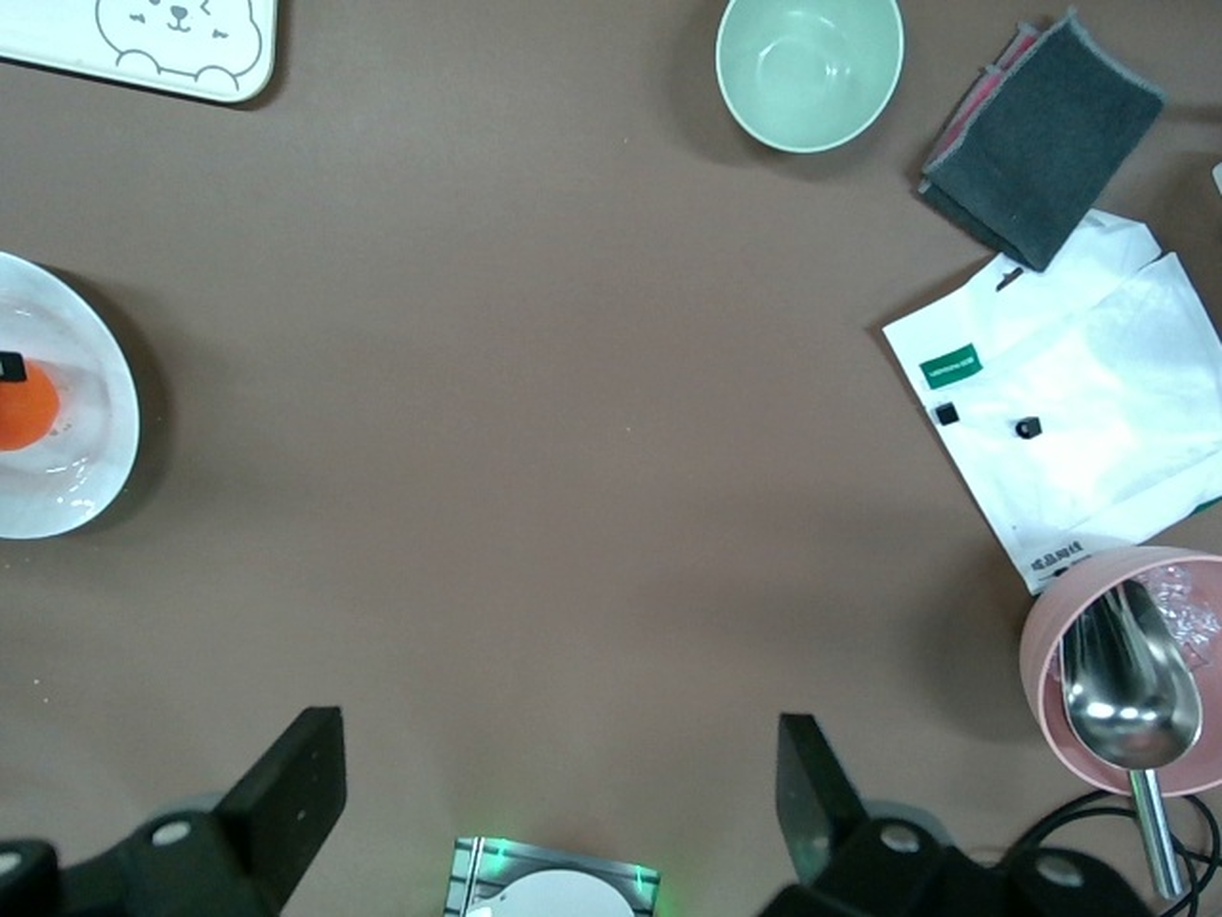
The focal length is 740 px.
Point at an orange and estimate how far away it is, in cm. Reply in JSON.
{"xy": [21, 413], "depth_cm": 54.3}
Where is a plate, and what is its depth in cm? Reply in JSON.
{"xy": [75, 442], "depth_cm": 58.9}
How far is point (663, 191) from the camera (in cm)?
54.3
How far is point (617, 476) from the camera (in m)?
0.598
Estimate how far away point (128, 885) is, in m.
0.096
